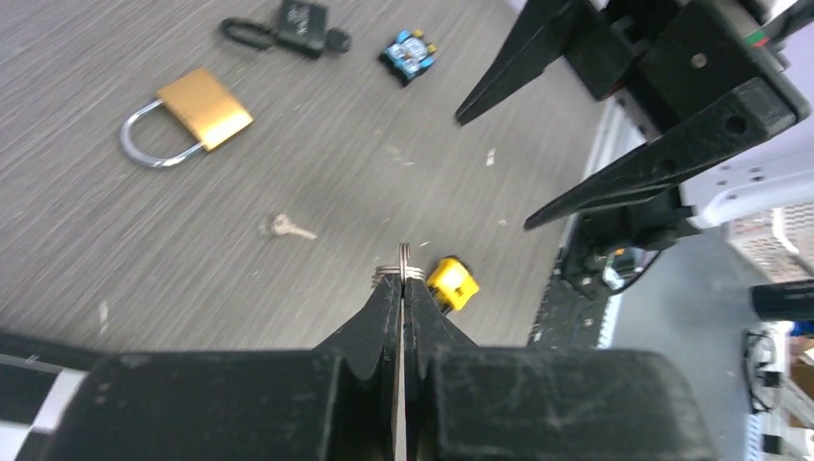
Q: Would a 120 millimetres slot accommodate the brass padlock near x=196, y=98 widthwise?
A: yes
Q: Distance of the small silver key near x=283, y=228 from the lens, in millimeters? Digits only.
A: 392
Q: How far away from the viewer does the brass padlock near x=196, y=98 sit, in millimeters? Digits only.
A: 368
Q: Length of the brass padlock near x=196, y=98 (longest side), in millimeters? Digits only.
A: 102
